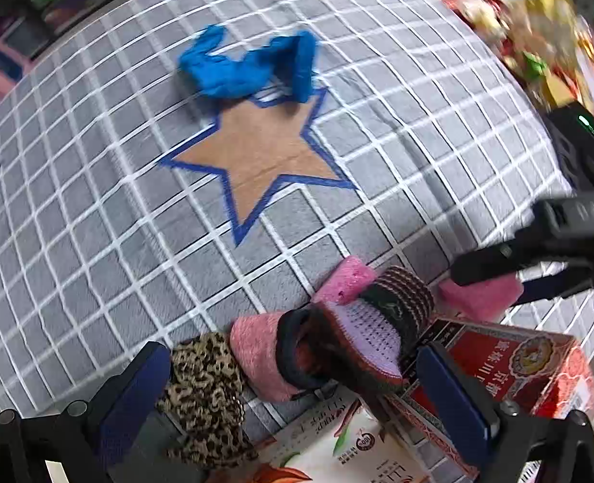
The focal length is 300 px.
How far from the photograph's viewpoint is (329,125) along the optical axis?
0.240 m

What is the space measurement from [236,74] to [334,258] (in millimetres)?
169

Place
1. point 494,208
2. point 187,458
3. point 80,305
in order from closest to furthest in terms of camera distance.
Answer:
point 187,458
point 80,305
point 494,208

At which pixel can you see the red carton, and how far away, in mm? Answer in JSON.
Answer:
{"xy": [507, 365], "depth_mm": 107}

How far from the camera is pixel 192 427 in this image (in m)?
0.154

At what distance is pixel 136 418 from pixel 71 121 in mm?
297

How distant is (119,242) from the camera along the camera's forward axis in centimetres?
21.1

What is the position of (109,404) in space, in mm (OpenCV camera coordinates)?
(-53, 45, 62)

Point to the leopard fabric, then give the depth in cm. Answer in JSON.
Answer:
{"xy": [204, 394], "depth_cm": 16.5}

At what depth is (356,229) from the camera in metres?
0.229

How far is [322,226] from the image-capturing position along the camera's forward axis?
0.227 m

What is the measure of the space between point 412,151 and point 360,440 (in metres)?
0.232

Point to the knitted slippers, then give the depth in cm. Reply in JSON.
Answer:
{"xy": [348, 336], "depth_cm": 14.7}

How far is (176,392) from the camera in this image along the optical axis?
0.155 m

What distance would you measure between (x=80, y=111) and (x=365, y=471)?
1.297ft

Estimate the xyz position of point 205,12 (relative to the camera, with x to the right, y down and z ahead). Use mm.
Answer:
(-101, -260, 248)

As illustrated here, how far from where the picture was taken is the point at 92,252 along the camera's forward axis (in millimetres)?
208

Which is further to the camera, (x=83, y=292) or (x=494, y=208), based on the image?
(x=494, y=208)

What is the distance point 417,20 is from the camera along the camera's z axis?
0.274 m
